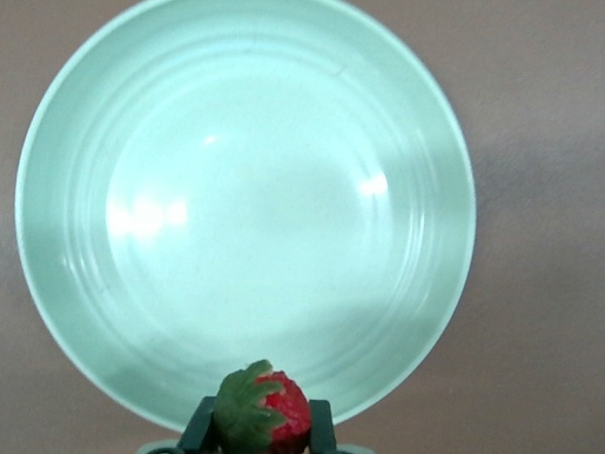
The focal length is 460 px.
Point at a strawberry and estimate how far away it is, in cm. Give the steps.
Pixel: (261, 408)
Opposite edges: (216, 431), (307, 401)
Apparent span = sqrt((307 - 216)^2 + (431 - 401)^2) = 96 px
True span: about 3.0 cm
Distance from the camera = focal length * true span / apparent span = 460 * 3.0 / 96 = 14.4 cm
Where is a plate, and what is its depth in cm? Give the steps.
Pixel: (246, 187)
Opposite edges: (17, 214), (473, 194)
Apparent span = sqrt((473 - 17)^2 + (214 - 194)^2) = 456 px
True span: about 19.6 cm
Distance from the camera = focal length * true span / apparent span = 460 * 19.6 / 456 = 19.8 cm
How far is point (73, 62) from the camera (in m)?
0.183
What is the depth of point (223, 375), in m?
0.223
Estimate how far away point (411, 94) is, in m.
0.198
